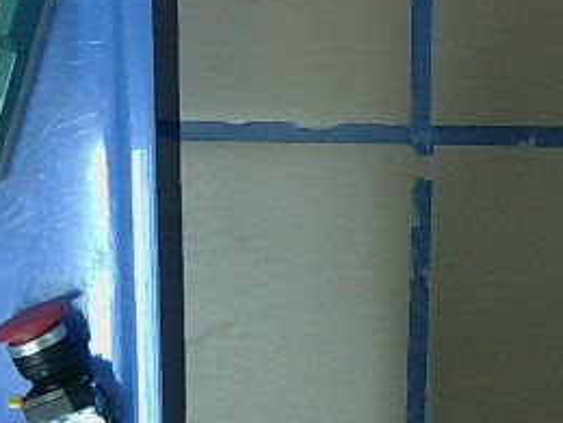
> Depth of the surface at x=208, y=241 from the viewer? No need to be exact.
20 inches
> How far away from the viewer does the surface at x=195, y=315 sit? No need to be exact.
20 inches
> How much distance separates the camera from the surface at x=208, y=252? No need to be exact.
20 inches
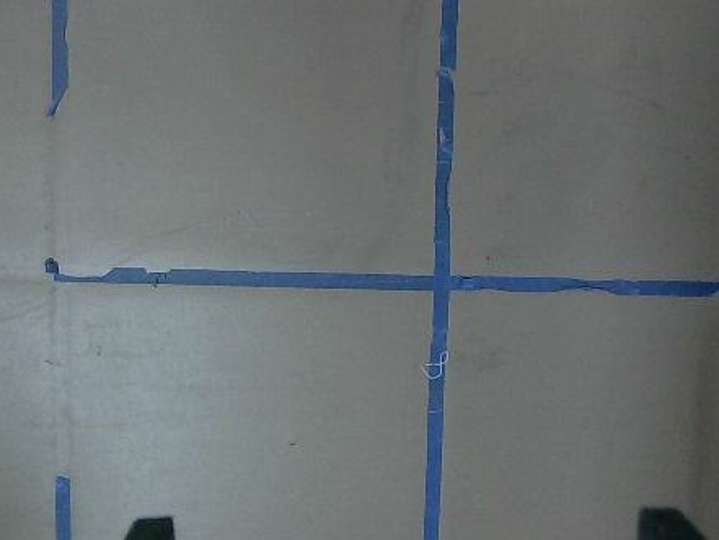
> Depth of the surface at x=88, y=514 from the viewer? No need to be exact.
20 inches
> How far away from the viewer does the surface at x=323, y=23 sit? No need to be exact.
19 inches
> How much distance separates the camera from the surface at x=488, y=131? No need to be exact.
19 inches
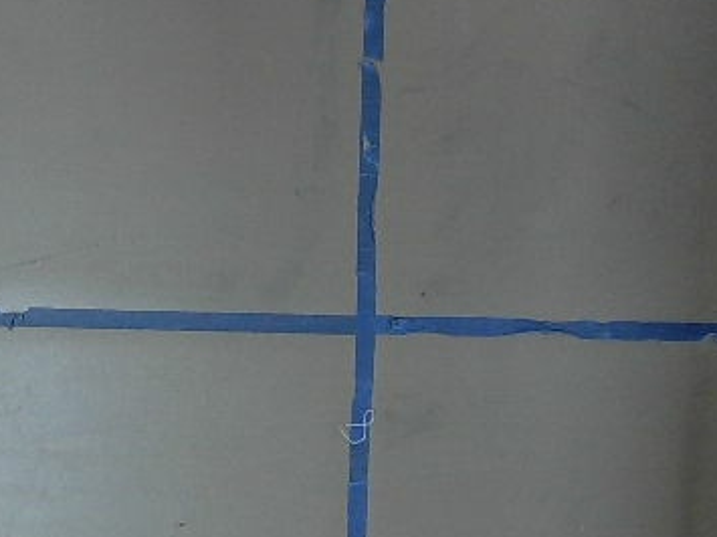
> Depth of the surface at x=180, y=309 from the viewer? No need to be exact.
19 inches
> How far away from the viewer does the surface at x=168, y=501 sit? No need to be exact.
19 inches
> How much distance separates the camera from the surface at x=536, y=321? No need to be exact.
20 inches
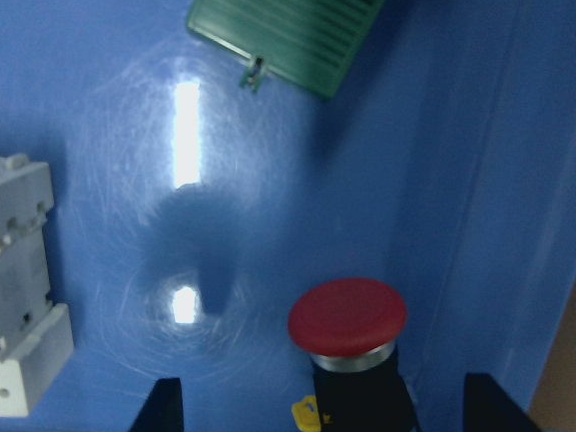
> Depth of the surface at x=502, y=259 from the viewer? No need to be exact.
6 inches
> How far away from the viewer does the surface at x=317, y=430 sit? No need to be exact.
6 inches
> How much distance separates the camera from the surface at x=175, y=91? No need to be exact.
6 inches
